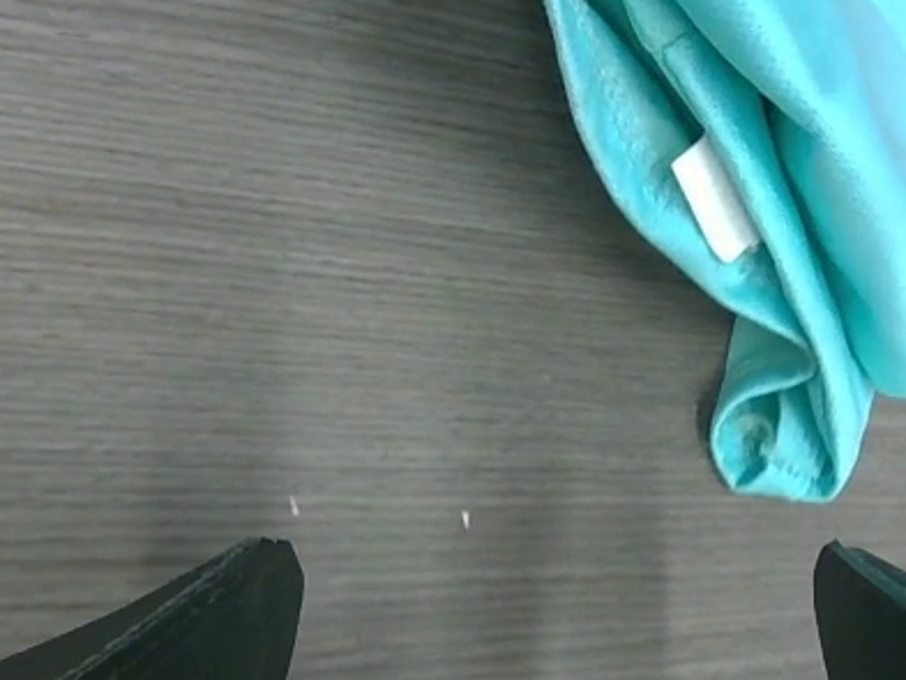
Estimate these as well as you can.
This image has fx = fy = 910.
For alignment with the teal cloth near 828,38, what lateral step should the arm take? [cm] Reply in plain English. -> The left/right displacement of the teal cloth near 828,38 relative to the tool tip is 5 centimeters right.
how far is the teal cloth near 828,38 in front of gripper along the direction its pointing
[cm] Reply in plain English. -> Counting only the direction the gripper points, the teal cloth near 828,38 is ahead of the jaw tips by 8 centimeters.
